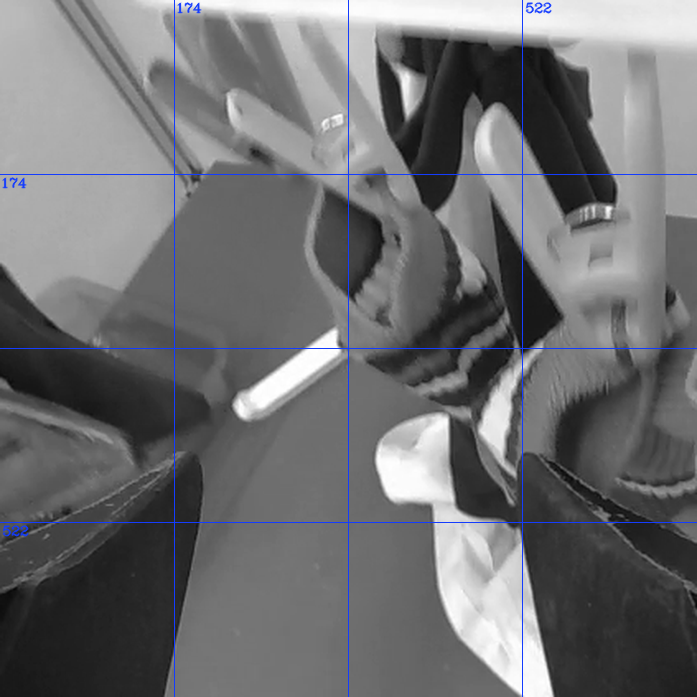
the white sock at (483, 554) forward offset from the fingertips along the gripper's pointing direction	15.4 centimeters
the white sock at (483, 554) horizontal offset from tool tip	9.5 centimeters to the right
